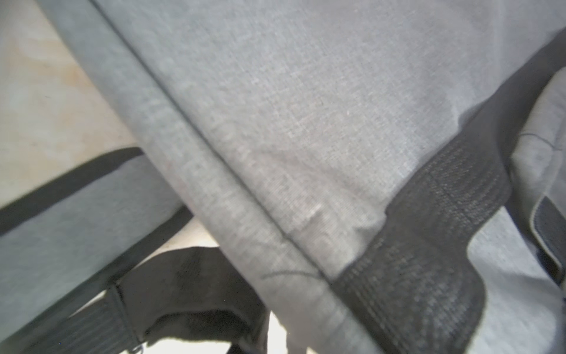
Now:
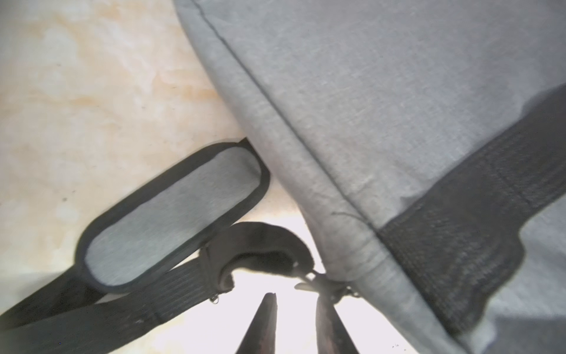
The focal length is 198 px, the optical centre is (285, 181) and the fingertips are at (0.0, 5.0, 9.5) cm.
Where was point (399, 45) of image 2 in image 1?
[344, 44]
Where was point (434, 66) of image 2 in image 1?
[378, 71]
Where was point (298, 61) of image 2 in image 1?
[220, 49]
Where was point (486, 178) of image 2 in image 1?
[433, 196]
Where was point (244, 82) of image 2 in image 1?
[125, 68]
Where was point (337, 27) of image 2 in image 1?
[272, 12]
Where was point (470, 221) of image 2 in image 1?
[434, 255]
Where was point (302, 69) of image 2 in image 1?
[225, 59]
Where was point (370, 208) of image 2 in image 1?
[319, 251]
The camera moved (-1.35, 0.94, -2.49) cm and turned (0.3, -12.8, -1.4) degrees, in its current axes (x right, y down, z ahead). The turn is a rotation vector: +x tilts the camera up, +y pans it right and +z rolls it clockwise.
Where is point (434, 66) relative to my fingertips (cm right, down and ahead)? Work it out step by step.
In image 1: (378, 71)
Lens distortion: small
Without the rotation = (378, 71) rotated by (-0.3, 12.8, 1.4) degrees = (442, 59)
Disparity in x = 442 - 434 = 8 px, too small to triangulate
Estimated depth ≈ 10.1 cm
Right of the camera ≈ 7.6 cm
Down from the camera ≈ -5.5 cm
From the fingertips = (right, down, depth) - fingertips = (7.6, -5.5, 10.1) - (0.0, 5.0, 9.5) = (7.6, -10.5, 0.6) cm
If I closed now, would that point be between the fingertips? no
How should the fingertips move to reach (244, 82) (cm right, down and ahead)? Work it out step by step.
In image 1: (125, 68)
Lens distortion: small
Without the rotation = (125, 68) rotated by (-0.3, 12.8, 1.4) degrees = (190, 81)
Disparity in x = 190 - 244 = -54 px
Pixels from centre = 190 - 285 = -95 px
Depth = (focal length × move right - pixels from centre × move ahead) / disparity = (198 × (-1.35) - (-95) × (-2.49)) / (-54) = (-267.3 - 236.55) / (-54) = -503.85 / (-54) = 9.3 cm
Right of the camera ≈ -2.0 cm
Down from the camera ≈ -4.4 cm
From the fingertips = (right, down, depth) - fingertips = (-2.0, -4.4, 9.3) - (0.0, 5.0, 9.5) = (-2.0, -9.4, -0.2) cm
If I closed now, would that point be between the fingertips? no
